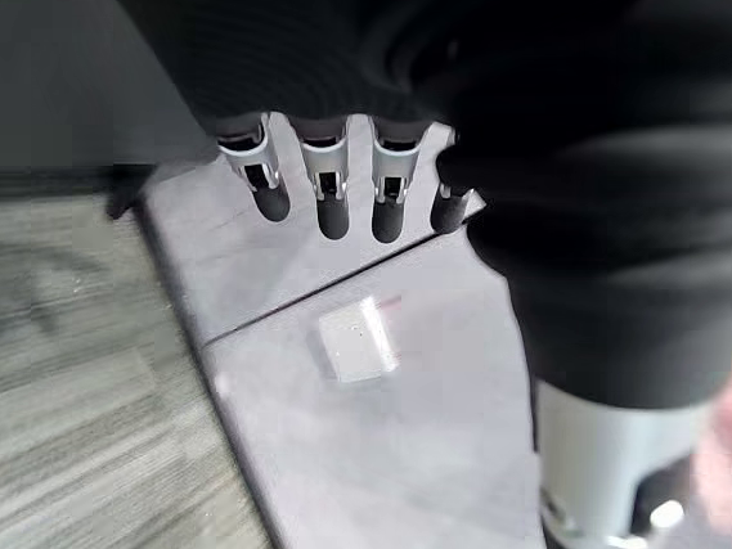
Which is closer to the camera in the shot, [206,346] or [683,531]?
[683,531]

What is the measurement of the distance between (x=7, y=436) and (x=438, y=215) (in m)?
0.599

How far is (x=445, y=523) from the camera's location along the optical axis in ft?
1.365

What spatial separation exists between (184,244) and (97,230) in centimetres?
13.9

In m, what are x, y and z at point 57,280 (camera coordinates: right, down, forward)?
(-0.427, 0.010, 0.570)

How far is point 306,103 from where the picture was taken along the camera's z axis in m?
0.076

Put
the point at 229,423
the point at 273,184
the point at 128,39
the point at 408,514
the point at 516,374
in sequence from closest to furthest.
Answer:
the point at 273,184, the point at 128,39, the point at 516,374, the point at 408,514, the point at 229,423

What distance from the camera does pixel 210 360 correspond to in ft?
2.121

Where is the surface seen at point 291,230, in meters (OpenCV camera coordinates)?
(-0.084, -0.048, 0.461)

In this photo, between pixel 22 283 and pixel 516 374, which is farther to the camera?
pixel 22 283

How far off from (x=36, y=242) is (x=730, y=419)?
74.7cm

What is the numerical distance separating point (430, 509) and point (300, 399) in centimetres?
20.6

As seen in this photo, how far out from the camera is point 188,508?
1.968ft

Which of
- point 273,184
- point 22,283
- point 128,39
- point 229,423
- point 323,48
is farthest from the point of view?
point 229,423

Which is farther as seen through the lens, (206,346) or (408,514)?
(206,346)

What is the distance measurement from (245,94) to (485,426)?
353mm

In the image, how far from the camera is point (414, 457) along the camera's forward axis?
0.423m

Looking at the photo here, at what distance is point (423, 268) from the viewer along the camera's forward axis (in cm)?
36.1

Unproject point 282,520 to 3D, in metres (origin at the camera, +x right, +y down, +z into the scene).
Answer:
(-0.132, 0.390, 0.631)

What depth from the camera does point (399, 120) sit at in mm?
76

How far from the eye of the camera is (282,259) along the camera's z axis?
0.481 m

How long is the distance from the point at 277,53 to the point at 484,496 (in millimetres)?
416

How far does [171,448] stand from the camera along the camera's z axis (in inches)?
23.94
